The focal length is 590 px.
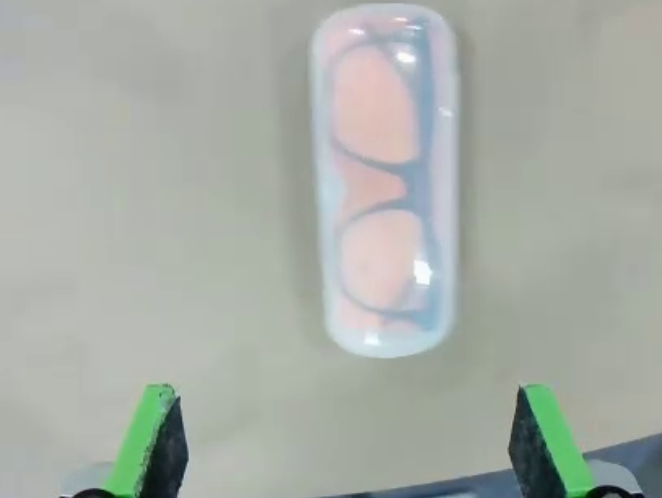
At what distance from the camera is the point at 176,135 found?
0.276m

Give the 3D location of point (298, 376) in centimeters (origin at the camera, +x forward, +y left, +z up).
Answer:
(31.9, 1.9, -7.0)

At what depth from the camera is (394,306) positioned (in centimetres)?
30.1

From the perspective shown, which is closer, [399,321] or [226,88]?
[226,88]

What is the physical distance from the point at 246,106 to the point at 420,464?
9.00 inches

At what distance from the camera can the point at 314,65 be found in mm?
261

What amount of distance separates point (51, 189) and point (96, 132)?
0.138ft

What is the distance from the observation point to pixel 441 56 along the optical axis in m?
0.257

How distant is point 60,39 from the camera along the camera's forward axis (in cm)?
26.2

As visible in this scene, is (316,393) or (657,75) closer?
(657,75)

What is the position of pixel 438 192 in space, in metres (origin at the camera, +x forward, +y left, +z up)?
(0.279, -0.051, 0.027)

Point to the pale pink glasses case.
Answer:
[384, 176]

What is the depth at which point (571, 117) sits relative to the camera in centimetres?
26.3

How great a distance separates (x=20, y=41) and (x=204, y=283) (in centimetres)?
16.2

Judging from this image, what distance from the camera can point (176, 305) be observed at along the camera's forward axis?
307mm

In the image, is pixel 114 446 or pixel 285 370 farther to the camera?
pixel 114 446

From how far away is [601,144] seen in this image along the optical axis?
266 mm

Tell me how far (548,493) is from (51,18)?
0.957ft
